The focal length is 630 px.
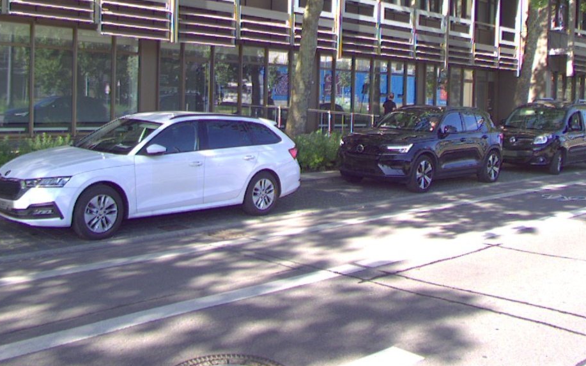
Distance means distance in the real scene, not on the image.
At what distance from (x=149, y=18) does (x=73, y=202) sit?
12438mm

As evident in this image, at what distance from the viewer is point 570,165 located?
1822cm

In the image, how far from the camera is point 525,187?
13.4 metres

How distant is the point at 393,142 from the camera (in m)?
12.1

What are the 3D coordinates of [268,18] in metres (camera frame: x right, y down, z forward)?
(-0.85, -5.57, 21.98)

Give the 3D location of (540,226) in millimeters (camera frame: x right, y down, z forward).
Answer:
(3314, 538, 8989)

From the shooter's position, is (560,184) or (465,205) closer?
(465,205)

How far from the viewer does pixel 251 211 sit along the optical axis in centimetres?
957

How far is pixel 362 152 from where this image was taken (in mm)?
12262

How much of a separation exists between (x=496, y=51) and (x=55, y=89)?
21073 mm

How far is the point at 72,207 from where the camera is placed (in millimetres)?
7246

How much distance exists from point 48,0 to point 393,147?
9.55m

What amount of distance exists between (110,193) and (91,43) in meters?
13.3

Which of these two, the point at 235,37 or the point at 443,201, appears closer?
the point at 443,201

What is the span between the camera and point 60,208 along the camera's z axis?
7.18 m

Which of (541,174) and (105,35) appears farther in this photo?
(105,35)

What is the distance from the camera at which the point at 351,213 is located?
977cm

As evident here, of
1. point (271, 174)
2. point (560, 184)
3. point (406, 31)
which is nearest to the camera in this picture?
point (271, 174)

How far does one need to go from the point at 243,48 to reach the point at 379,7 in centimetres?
653

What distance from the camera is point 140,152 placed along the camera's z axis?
25.9ft

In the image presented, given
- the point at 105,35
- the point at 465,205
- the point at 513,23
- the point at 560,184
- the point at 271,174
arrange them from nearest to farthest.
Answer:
1. the point at 271,174
2. the point at 465,205
3. the point at 560,184
4. the point at 105,35
5. the point at 513,23

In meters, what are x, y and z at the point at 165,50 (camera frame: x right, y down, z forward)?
(-4.53, -4.50, 21.82)

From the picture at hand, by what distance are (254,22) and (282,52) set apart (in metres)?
2.48
